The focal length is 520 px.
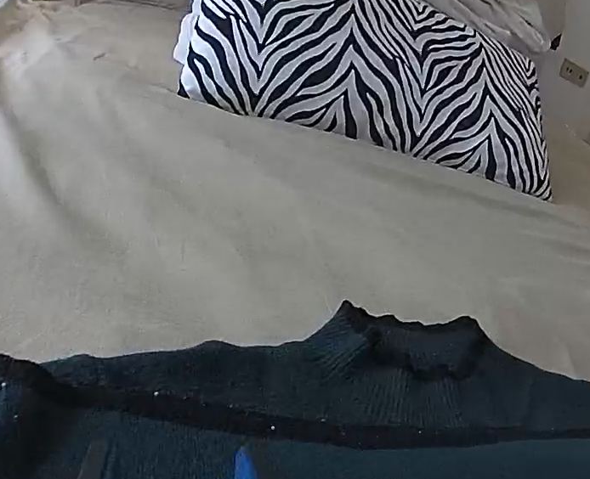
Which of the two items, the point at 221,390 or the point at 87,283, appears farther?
the point at 87,283

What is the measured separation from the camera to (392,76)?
0.645 metres

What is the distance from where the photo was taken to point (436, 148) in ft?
2.190

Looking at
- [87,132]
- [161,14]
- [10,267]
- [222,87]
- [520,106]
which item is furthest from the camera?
[161,14]

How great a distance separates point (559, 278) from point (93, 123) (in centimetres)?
45.8

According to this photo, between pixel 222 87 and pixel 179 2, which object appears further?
pixel 179 2

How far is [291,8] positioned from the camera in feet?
2.004

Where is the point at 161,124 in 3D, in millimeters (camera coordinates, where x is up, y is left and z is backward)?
(112, 123, -480)

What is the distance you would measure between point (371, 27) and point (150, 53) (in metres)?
0.355

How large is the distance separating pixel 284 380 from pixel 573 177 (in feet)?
2.824

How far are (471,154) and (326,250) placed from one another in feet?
1.326

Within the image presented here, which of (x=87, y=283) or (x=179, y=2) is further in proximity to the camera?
(x=179, y=2)

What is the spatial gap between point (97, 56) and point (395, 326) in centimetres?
58.4

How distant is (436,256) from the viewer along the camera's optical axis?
15.82 inches

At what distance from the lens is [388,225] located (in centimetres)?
42.2

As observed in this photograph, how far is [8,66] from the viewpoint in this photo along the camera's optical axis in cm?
55.4

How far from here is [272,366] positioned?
23.5 centimetres

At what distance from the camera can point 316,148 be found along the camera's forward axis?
21.64 inches

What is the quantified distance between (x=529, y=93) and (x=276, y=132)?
17.35 inches

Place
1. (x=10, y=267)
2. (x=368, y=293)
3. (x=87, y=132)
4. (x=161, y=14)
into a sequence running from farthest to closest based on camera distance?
(x=161, y=14), (x=87, y=132), (x=368, y=293), (x=10, y=267)

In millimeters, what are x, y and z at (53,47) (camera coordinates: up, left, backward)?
(284, 322, -649)

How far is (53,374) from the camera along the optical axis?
17.5 cm

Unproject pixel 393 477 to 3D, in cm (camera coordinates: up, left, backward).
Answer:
(-9.3, -4.3, -19.2)
